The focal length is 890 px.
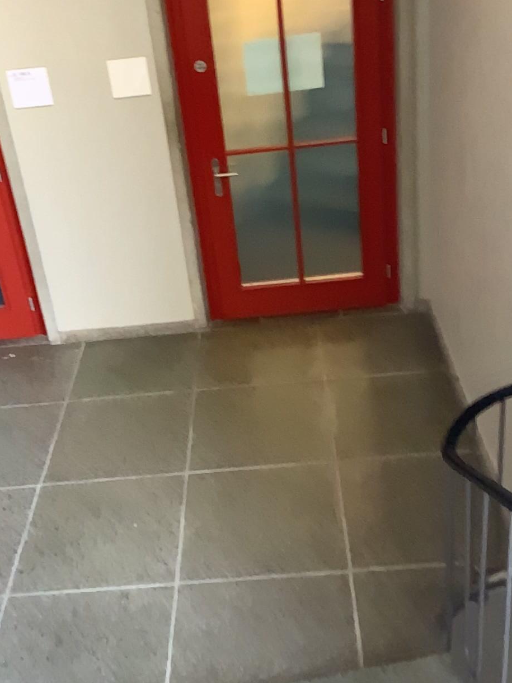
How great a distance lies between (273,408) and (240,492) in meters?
0.68

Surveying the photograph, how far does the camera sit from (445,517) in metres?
3.52

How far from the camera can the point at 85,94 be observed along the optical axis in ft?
15.4

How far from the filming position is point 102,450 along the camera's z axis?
4.59 m

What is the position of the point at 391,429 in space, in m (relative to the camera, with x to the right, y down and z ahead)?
(0.67, 0.44, 4.51)

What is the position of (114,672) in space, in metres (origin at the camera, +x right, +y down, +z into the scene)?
(-0.53, 1.24, 3.44)

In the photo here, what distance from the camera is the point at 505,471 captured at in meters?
3.58

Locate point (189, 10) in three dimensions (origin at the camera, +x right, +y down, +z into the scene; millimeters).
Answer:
(-343, -1724, 4516)

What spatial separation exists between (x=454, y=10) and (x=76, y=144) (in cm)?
216

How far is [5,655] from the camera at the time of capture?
3547 millimetres

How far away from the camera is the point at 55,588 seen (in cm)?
384

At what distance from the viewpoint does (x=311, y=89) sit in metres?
4.79

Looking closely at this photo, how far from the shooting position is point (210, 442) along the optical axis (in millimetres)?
4589

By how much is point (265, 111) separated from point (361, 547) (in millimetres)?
2398

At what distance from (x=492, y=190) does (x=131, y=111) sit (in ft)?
7.00

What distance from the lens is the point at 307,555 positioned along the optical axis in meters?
3.88
